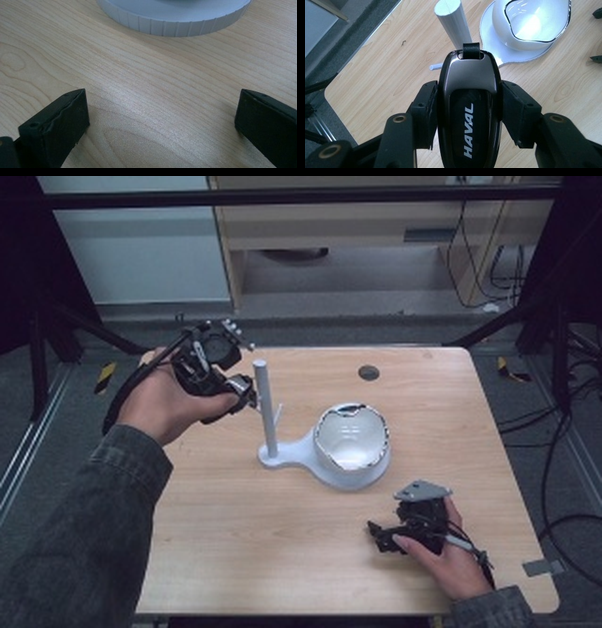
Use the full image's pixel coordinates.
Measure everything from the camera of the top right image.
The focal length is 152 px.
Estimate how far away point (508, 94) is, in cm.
8.8
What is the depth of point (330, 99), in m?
0.436
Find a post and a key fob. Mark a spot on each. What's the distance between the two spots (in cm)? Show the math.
Post: at (453, 22), depth ≈ 10.8 cm
Key fob: at (469, 115), depth ≈ 9.4 cm
Offset across the image ≈ 6.4 cm
Depth offset = 10.8 − 9.4 = 1.4 cm
Total distance = √(offset across the image² + depth offset²) = √(6.4² + 1.4²) = 6.6 cm
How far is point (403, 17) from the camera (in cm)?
42.4
